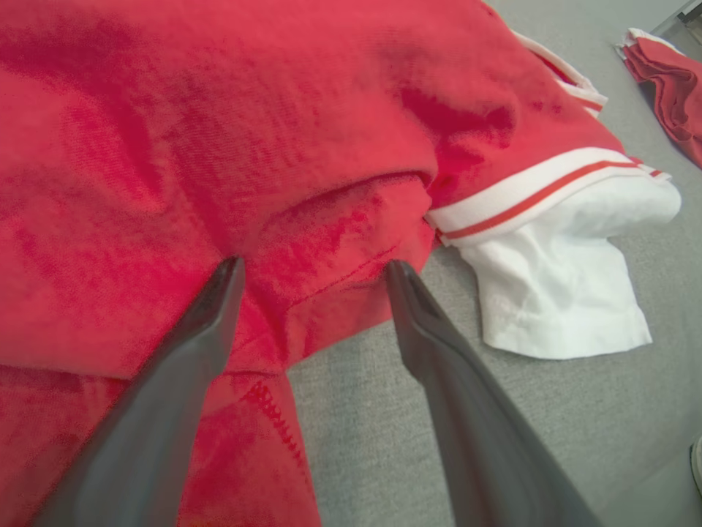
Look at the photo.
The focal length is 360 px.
When point [343, 118] and point [556, 94] are compared by distance to the camera, the closer is point [343, 118].
A string stretched from point [556, 94] to point [633, 260] would measure 137 mm.
Point [302, 241] and point [633, 260] differ in depth, and the closer of them is point [302, 241].
From point [343, 118] to point [657, 91] it is 414 mm.
Relative to the camera, point [657, 91] sits at a depth of 360 mm.
Point [302, 241] lies at a distance from point [610, 121] of about 303 mm.
